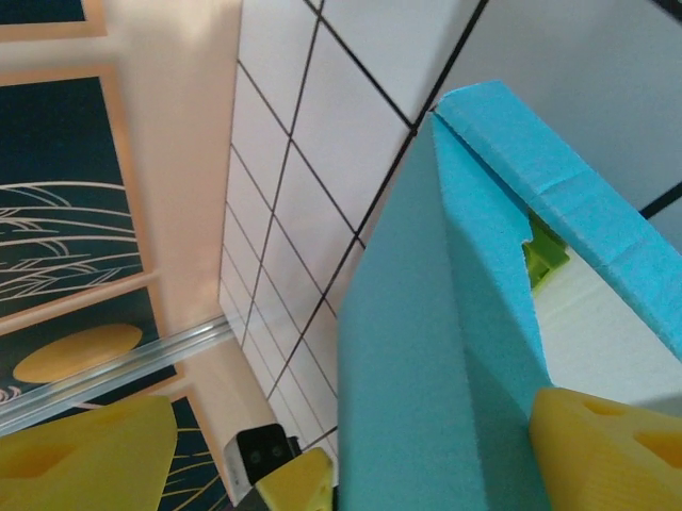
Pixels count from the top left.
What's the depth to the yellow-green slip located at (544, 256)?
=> approx. 16.7 cm
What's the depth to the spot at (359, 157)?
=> approx. 26.6 cm
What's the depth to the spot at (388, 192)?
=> approx. 25.4 cm
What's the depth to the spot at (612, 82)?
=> approx. 13.7 cm
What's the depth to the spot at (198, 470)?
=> approx. 72.3 cm
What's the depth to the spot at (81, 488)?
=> approx. 6.3 cm
